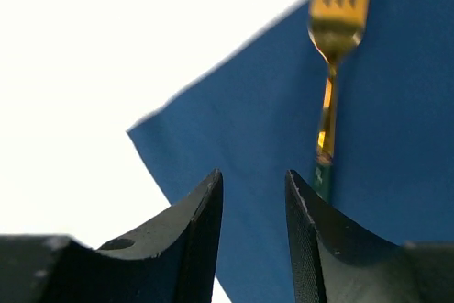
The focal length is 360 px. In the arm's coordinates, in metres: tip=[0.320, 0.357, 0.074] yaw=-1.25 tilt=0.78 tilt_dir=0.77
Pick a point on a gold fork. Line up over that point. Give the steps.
Gold fork: pixel (339, 4)
Where the gripper would land: (293, 150)
Gap right in the picture ≈ 0.024 m
Gap up in the picture ≈ 0.075 m
Picture right, in the arm's axes = (cos(yaw), sin(yaw)) = (cos(-1.25), sin(-1.25)) = (0.315, -0.949)
Picture up, in the arm's axes = (-sin(yaw), cos(yaw)) = (0.949, 0.315)
Move = gap right * picture right + gap up * picture up = 0.024 * (0.315, -0.949) + 0.075 * (0.949, 0.315) = (0.079, 0.001) m
Goal = tip + move = (0.320, 0.357) + (0.079, 0.001) = (0.399, 0.358) m
Length of the move = sqrt(0.079^2 + 0.001^2) = 0.079 m
Lined up already (within 0.02 m)? 0.079 >= 0.02, so no
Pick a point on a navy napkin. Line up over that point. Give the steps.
Navy napkin: pixel (443, 141)
Where the gripper would land: (293, 150)
Gap right in the picture ≈ 0.075 m
Gap up in the picture ≈ 0.012 m
Picture right, in the arm's axes = (cos(yaw), sin(yaw)) = (cos(-1.25), sin(-1.25)) = (0.315, -0.949)
Picture up, in the arm's axes = (-sin(yaw), cos(yaw)) = (0.949, 0.315)
Move = gap right * picture right + gap up * picture up = 0.075 * (0.315, -0.949) + 0.012 * (0.949, 0.315) = (0.035, -0.067) m
Goal = tip + move = (0.320, 0.357) + (0.035, -0.067) = (0.355, 0.290) m
Length of the move = sqrt(0.035^2 + (-0.067)^2) = 0.076 m
Lined up already (within 0.02 m)? 0.076 >= 0.02, so no
